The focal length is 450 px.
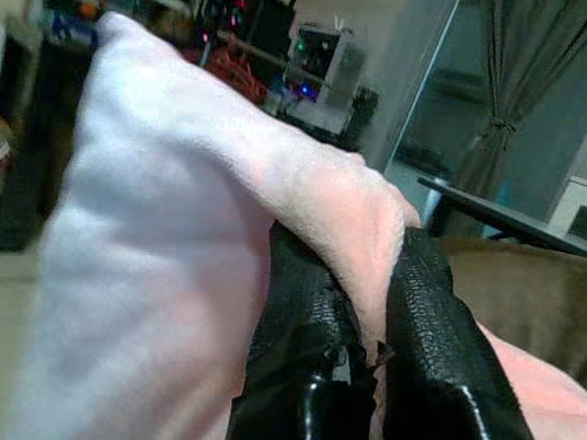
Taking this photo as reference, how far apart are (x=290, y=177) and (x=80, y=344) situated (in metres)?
0.07

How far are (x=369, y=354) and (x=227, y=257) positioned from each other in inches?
2.05

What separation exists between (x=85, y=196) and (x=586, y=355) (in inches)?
26.29

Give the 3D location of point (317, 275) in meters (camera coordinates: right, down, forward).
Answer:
(0.004, 0.008, 0.065)

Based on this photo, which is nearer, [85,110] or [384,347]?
[384,347]

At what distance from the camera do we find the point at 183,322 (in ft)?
0.35

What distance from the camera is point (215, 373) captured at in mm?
101

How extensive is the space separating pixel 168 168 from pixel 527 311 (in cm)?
64.0

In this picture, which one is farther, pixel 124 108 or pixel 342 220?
pixel 124 108

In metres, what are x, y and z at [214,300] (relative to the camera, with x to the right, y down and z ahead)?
(-0.019, 0.019, 0.107)

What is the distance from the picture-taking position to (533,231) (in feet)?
2.71

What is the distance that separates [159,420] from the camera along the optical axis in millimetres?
100

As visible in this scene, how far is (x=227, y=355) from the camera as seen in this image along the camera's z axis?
0.335 feet

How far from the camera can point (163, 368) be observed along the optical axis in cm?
10.3

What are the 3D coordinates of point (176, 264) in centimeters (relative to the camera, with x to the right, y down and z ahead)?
(-2.8, 1.1, 11.2)

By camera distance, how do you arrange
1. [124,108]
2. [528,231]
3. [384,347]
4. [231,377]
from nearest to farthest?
[384,347] → [231,377] → [124,108] → [528,231]

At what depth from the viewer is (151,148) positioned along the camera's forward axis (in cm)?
11.5

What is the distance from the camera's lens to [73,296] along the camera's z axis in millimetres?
118

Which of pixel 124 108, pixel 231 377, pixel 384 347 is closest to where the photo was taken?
pixel 384 347

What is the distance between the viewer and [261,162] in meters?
0.09

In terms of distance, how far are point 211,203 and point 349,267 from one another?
4.9cm

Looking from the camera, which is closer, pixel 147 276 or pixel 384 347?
pixel 384 347

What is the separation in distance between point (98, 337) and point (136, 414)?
0.070ft
